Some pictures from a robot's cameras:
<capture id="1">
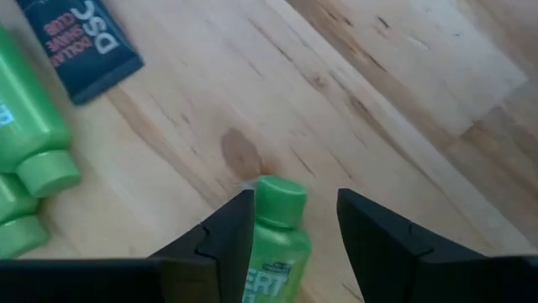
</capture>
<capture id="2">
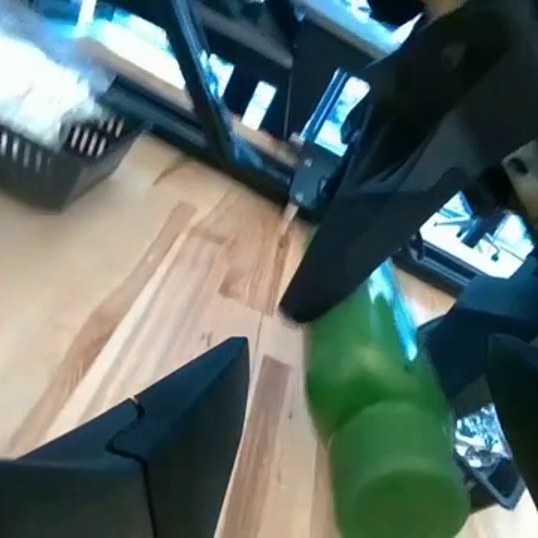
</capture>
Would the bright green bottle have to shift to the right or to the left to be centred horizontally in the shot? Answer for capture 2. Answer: Left
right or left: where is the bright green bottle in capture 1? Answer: Left
